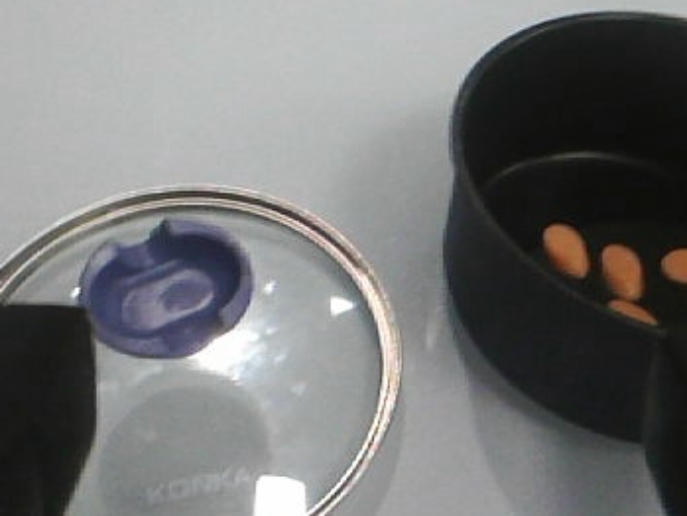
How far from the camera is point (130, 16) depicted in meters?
0.525

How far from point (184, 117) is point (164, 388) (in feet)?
0.498

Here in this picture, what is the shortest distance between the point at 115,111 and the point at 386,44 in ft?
0.492

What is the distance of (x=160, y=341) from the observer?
1.124 feet

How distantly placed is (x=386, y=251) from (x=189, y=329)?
0.120 m

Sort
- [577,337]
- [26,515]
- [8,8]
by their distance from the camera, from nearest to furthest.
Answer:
[26,515] < [577,337] < [8,8]

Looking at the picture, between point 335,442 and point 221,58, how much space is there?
22.7cm

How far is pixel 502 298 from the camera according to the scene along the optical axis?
0.358 meters

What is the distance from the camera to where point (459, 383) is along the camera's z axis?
15.67 inches

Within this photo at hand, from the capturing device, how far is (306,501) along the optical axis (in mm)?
367

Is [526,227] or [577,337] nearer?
[577,337]

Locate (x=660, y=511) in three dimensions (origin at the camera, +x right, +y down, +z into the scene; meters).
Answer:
(0.117, 0.093, 0.367)

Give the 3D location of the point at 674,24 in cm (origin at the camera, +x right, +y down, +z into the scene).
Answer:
(14.1, -9.9, 40.1)

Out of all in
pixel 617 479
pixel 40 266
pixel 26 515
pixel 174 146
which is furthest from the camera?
pixel 174 146

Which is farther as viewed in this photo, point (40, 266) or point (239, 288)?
point (40, 266)

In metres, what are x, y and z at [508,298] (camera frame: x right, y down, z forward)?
(0.060, 0.015, 0.353)

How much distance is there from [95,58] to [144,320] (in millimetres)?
207

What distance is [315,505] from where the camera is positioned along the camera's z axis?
0.366m

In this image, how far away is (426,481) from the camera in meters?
0.373

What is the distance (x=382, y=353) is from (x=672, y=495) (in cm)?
29.8

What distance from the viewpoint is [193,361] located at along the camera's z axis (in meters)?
0.399

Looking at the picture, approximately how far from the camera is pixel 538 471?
1.237 feet

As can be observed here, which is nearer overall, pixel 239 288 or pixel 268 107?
pixel 239 288
